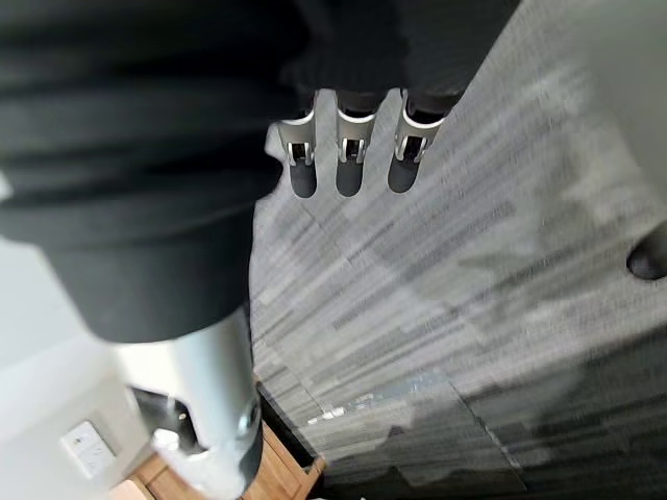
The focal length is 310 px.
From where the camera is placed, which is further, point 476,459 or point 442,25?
point 476,459

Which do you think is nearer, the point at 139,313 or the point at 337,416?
the point at 139,313

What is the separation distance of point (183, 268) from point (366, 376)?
897 millimetres

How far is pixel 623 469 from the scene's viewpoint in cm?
64.3

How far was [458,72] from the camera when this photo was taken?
0.07 metres

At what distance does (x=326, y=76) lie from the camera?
0.07 meters

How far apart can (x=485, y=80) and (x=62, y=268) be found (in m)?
0.64

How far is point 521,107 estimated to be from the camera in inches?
20.46

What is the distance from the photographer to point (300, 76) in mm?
62

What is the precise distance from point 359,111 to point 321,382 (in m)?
0.96

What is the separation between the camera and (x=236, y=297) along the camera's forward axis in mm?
76

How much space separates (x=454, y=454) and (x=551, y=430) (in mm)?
259

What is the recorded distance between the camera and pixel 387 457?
3.204ft

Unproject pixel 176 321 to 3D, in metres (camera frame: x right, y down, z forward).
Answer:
(-0.032, 0.013, 0.068)

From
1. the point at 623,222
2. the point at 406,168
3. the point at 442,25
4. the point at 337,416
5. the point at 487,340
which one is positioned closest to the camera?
the point at 442,25

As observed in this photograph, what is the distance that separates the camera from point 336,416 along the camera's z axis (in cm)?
101.5

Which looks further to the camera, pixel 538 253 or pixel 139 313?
pixel 538 253

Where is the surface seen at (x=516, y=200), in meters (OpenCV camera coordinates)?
(0.348, -0.113, 0.573)

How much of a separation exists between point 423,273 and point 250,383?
650 millimetres

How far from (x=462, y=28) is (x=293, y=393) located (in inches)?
44.82

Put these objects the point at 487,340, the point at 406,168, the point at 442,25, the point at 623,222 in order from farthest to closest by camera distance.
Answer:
the point at 487,340, the point at 623,222, the point at 406,168, the point at 442,25

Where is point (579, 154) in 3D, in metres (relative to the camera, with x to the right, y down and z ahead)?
(0.413, -0.175, 0.507)

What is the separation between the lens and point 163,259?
2.37 inches
